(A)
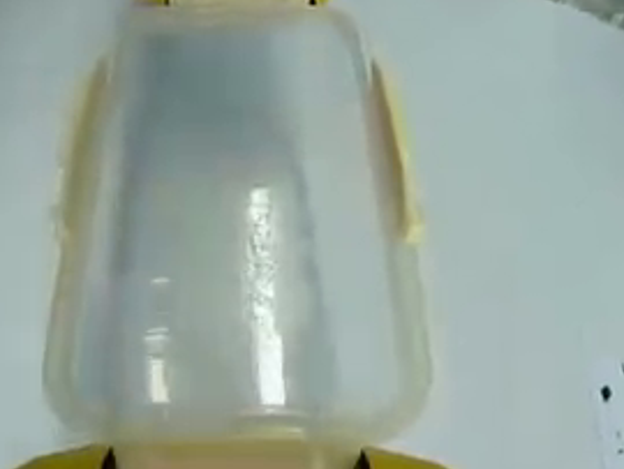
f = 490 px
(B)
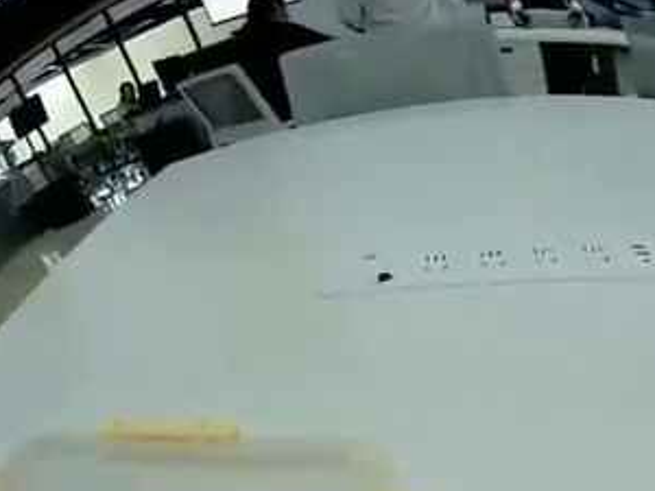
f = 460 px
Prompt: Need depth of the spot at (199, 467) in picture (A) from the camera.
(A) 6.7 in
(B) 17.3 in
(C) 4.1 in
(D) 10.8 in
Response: (C)

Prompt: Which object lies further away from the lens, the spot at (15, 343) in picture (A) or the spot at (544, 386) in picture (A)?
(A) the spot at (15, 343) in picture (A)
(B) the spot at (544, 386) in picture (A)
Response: (B)

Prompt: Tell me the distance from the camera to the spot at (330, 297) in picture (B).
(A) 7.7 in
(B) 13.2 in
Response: (B)

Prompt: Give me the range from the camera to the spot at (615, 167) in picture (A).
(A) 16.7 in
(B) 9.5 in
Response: (A)

